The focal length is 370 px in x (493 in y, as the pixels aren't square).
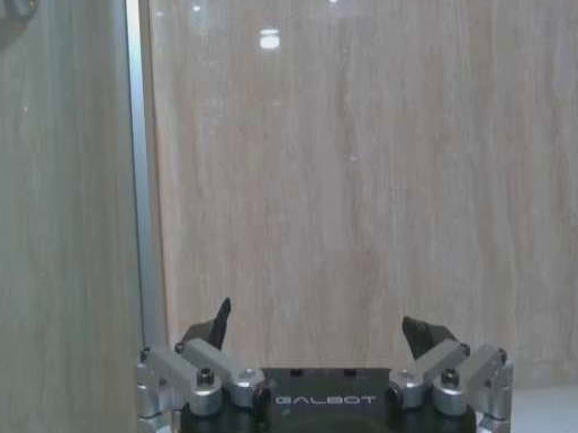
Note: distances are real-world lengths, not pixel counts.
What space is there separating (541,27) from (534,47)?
3.2 cm

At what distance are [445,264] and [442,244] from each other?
30 millimetres

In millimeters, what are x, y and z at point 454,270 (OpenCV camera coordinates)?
(318, 78, 689)

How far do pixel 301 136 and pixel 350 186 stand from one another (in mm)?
119

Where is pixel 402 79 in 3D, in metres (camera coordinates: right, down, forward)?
(0.226, -0.206, 0.721)

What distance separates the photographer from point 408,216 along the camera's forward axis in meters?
0.701

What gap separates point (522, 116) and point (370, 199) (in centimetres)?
33.2

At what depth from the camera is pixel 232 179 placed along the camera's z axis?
710 millimetres

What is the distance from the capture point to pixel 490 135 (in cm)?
69.8

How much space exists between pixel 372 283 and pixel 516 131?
0.367 meters

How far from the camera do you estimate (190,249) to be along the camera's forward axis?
68.3 centimetres

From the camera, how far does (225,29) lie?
71.6 centimetres

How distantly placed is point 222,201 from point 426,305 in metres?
0.419

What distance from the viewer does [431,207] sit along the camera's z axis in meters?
0.700

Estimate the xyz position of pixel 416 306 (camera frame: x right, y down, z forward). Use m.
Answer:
(0.244, 0.129, 0.690)

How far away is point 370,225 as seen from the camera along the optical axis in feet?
2.303

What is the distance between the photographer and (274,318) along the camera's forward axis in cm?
68.9

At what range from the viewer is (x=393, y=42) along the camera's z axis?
0.723 m
